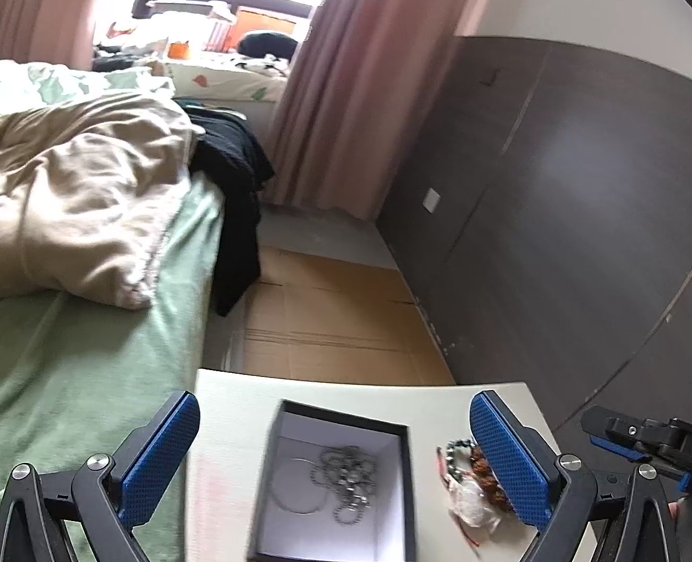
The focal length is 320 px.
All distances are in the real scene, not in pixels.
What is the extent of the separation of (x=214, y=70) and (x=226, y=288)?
1.063m

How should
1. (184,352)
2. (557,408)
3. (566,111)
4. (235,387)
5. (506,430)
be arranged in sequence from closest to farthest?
(506,430) → (235,387) → (184,352) → (557,408) → (566,111)

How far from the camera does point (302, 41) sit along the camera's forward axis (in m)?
1.054

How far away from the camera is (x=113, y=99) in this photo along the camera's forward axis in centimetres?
45.1

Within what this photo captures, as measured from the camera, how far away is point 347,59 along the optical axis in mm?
1168

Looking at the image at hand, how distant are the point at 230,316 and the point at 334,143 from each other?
0.953 m

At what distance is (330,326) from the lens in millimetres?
1041

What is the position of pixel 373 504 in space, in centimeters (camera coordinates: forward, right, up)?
(22.0, 2.5, -18.3)

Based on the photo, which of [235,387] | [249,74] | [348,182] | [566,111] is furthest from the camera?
[348,182]

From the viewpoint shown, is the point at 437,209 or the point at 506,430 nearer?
the point at 506,430

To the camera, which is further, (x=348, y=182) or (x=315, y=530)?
(x=348, y=182)

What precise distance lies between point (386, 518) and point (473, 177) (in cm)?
114.3

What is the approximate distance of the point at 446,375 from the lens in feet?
3.388

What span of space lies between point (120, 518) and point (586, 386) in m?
0.837

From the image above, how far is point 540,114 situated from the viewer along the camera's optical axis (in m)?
0.791

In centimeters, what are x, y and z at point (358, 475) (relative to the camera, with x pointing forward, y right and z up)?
(23.8, 1.2, -16.5)

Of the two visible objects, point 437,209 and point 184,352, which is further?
point 437,209

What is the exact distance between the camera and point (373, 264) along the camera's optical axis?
57.29 inches

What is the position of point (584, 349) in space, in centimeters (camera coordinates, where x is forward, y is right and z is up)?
(60.4, 57.3, -15.3)

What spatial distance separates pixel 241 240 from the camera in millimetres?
834

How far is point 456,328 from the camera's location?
107.4 centimetres

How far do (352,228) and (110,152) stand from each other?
54.00 inches

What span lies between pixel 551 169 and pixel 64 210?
1.079m
